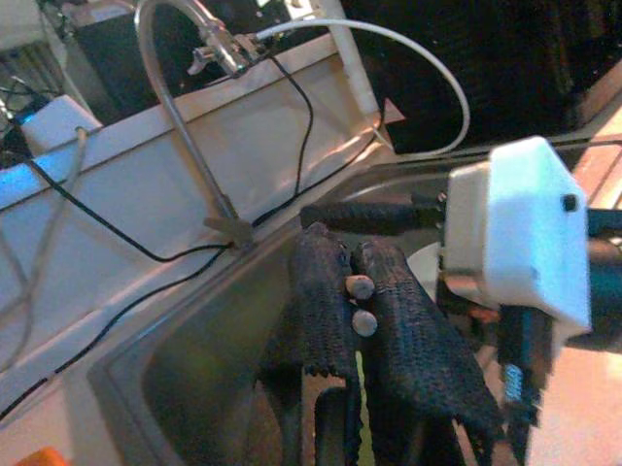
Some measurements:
[INFO] the spot at pixel (575, 263) distance from lens: 12 cm
[INFO] distance the spot at pixel (393, 337) to the spot at pixel (136, 311): 54 cm
[INFO] camera distance difference the spot at pixel (300, 185) vs the spot at pixel (389, 360): 64 cm
[INFO] farther item, the spot at pixel (393, 337) vs the spot at pixel (389, 189): The spot at pixel (389, 189)
[INFO] Euclidean distance the spot at pixel (300, 185) to the spot at pixel (389, 189): 17 cm
[INFO] d(the spot at pixel (180, 196), the spot at pixel (575, 263)): 52 cm
